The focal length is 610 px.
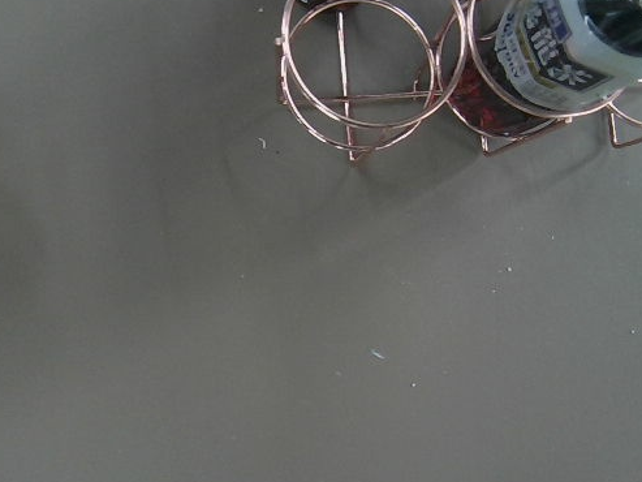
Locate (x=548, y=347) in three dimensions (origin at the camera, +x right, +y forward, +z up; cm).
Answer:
(15.2, 40.6, -7.1)

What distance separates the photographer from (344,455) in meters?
0.393

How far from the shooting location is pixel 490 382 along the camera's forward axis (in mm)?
402

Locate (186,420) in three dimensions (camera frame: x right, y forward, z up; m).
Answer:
(-0.086, 0.385, -0.114)

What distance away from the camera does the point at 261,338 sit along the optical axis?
0.390m

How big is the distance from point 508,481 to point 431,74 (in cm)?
27.4

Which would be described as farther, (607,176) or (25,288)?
(607,176)

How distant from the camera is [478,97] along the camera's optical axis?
35.7 centimetres

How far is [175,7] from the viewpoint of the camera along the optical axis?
1.286 feet

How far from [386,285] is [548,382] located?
0.419ft

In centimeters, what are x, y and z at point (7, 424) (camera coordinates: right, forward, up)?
(-19.7, 37.7, -11.5)

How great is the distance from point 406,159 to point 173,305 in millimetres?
179

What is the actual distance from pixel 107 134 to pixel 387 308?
21.2cm

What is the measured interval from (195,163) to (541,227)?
23.3 centimetres

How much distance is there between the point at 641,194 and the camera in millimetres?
415

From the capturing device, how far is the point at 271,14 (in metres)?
0.397

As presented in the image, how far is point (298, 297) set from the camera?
39.3 centimetres

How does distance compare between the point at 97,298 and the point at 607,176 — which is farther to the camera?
the point at 607,176

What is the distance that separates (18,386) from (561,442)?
35.4cm

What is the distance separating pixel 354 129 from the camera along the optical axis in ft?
1.308
